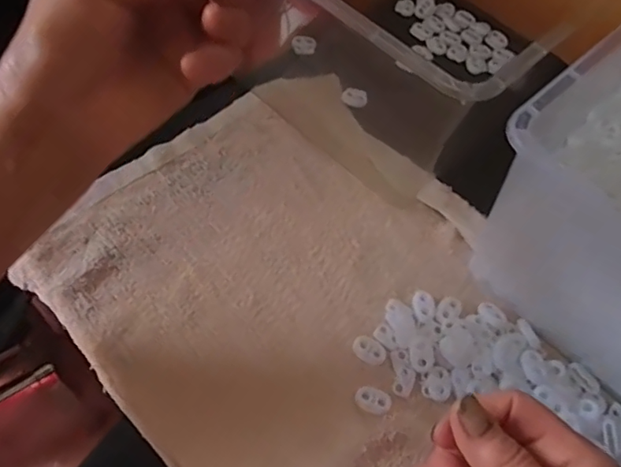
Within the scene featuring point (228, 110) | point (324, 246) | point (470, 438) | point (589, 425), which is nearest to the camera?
point (470, 438)

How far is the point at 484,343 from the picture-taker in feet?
1.124

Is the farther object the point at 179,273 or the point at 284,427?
the point at 179,273

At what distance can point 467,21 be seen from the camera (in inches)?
21.03

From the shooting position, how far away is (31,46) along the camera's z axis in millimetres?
221

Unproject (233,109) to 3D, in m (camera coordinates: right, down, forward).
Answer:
(-0.065, -0.105, 0.445)

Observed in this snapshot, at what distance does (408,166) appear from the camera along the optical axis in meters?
0.424

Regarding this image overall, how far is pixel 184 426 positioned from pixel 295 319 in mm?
95

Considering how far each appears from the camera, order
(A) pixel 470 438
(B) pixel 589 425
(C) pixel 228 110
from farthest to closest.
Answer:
(C) pixel 228 110 > (B) pixel 589 425 > (A) pixel 470 438

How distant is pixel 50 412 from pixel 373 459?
2.913ft

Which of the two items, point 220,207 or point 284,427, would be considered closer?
point 284,427

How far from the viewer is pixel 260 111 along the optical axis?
445 mm

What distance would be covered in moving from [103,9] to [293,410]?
0.238 metres

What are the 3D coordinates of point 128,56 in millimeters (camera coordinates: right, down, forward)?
(-84, -81, 241)

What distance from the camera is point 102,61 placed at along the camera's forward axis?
0.760 feet

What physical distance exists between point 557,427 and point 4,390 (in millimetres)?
730

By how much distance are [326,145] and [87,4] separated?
234 mm

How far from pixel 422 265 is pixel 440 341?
6.2 centimetres

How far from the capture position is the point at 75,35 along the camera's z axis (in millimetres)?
224

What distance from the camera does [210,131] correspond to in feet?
1.409

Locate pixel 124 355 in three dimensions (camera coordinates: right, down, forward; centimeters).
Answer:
(-11.6, 7.6, 32.9)

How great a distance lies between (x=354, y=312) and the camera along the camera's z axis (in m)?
0.360

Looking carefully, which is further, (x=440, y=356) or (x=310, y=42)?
(x=310, y=42)
